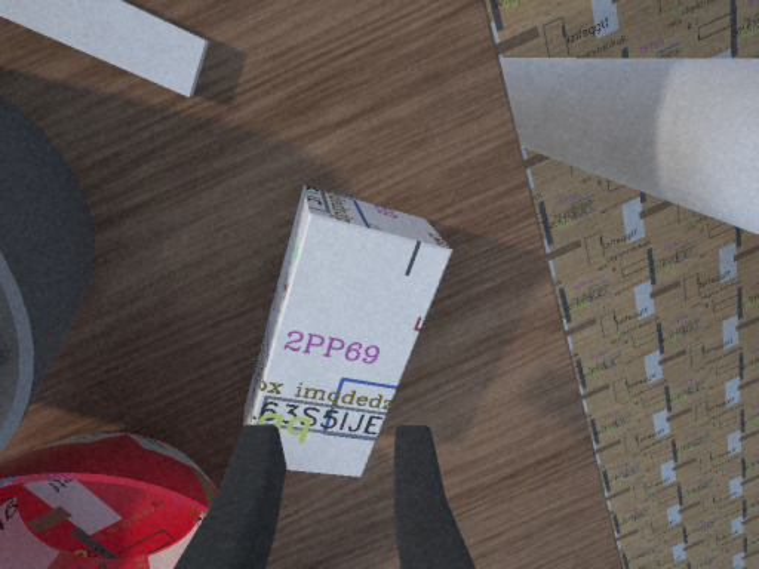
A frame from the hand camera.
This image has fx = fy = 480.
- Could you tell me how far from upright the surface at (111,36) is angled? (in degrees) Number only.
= 90
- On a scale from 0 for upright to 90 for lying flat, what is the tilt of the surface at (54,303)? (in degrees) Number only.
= 6
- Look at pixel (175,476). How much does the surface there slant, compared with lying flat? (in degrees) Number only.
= 66
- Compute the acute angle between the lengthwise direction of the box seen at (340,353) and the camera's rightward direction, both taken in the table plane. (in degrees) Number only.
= 72
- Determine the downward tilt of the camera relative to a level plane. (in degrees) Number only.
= 63
